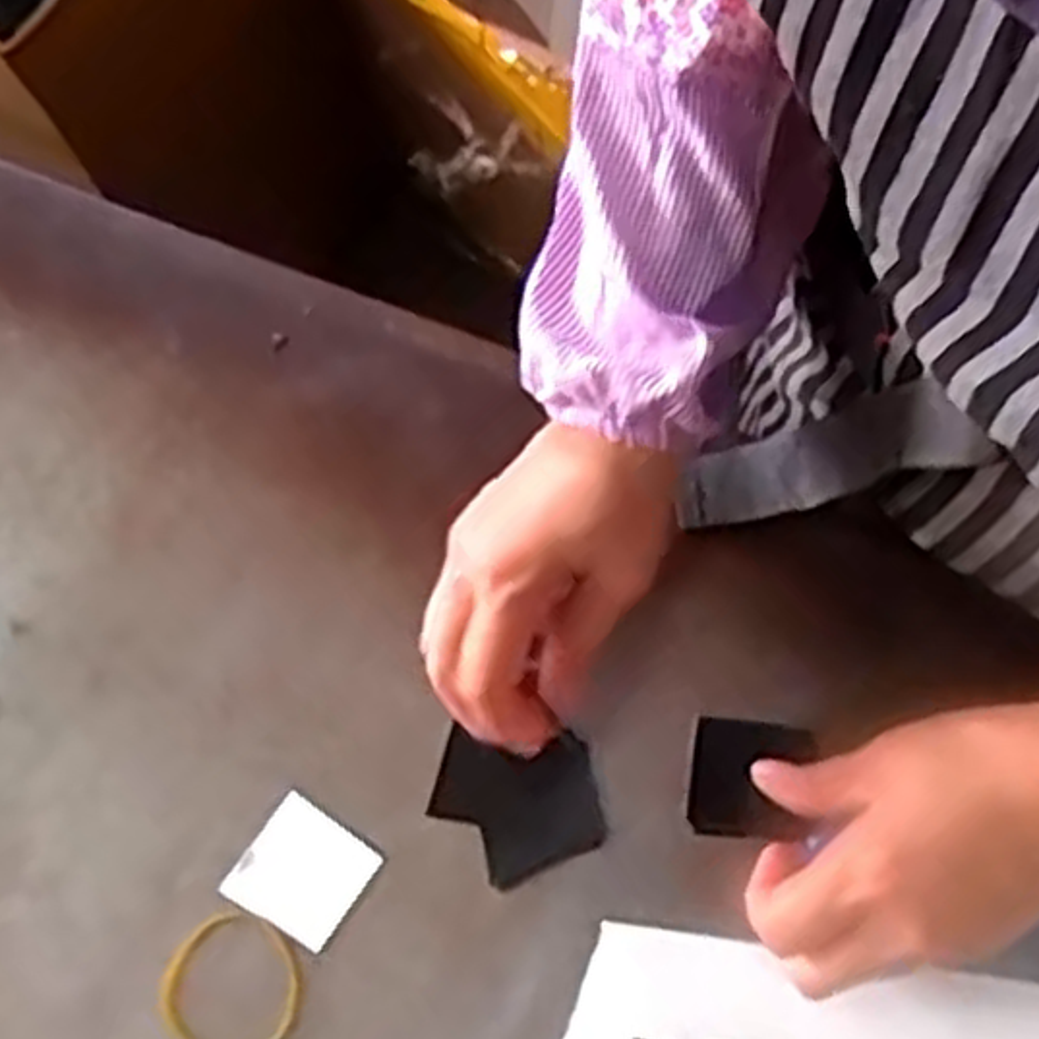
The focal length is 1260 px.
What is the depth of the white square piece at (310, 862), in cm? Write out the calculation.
Edge pixels: (338, 820), (267, 922)
Real size ≈ 4.7 cm
Apparent size = √((338 − 267)² + (922 − 820)²) = 124 px
Distance = focal length × real size ÷ apparent size = 1260 × 4.7 ÷ 124 = 47.8 cm
